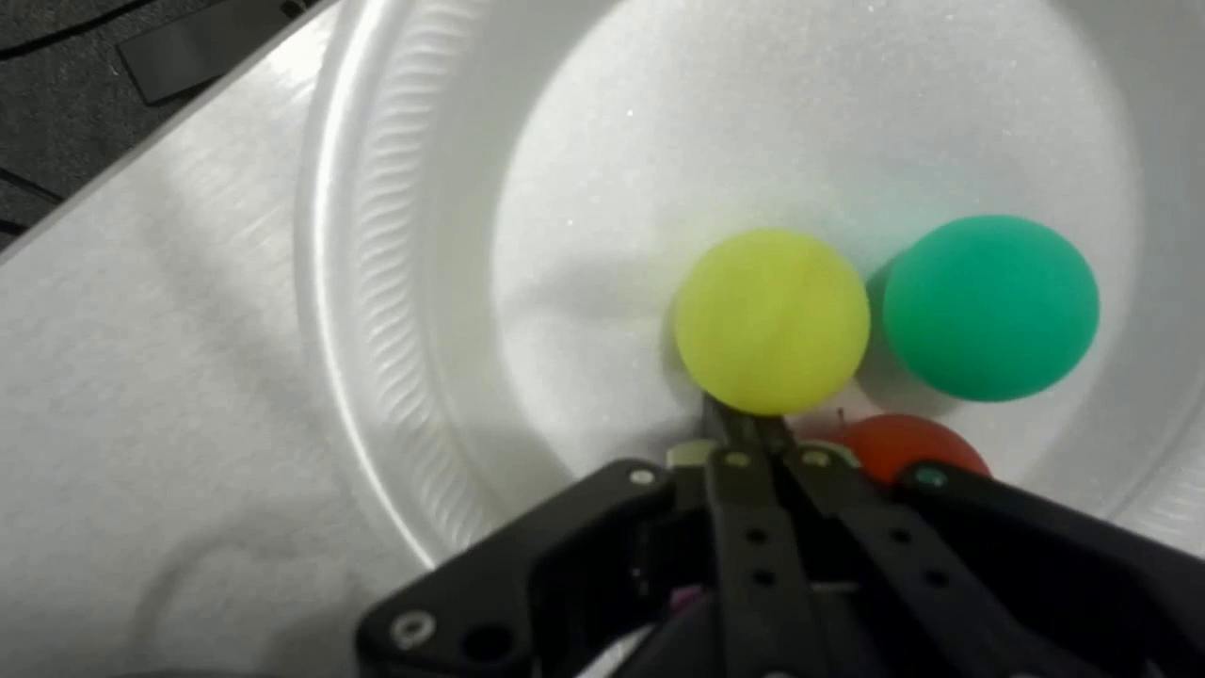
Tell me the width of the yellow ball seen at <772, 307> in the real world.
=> Approximately 4.0 centimetres.
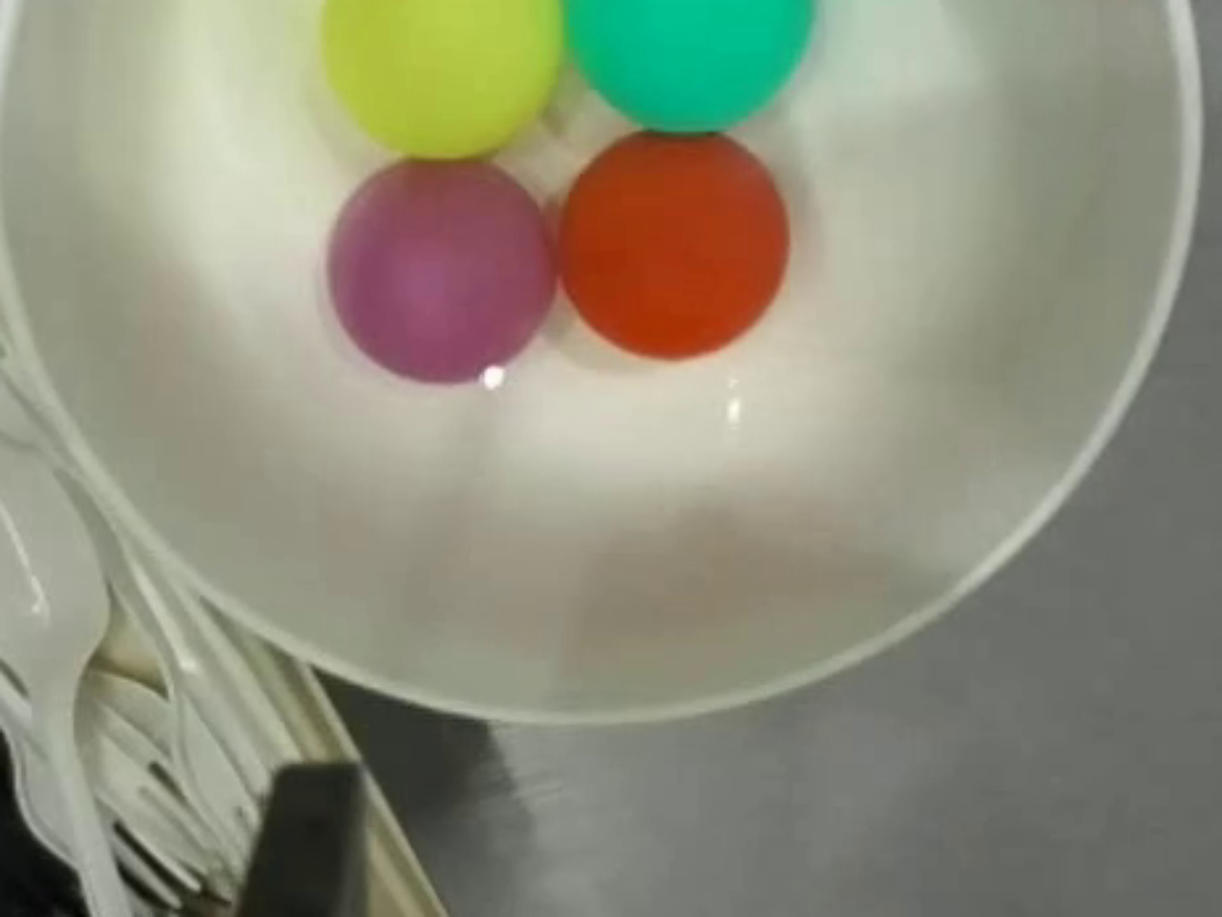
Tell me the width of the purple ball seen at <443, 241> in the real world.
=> Approximately 3.9 centimetres.
